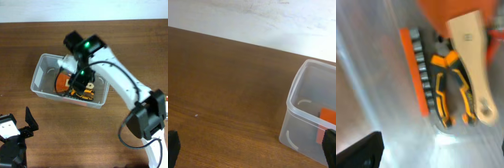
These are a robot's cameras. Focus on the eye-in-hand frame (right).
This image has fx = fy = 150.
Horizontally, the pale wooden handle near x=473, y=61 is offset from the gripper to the right.
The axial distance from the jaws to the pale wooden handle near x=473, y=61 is 11 cm.
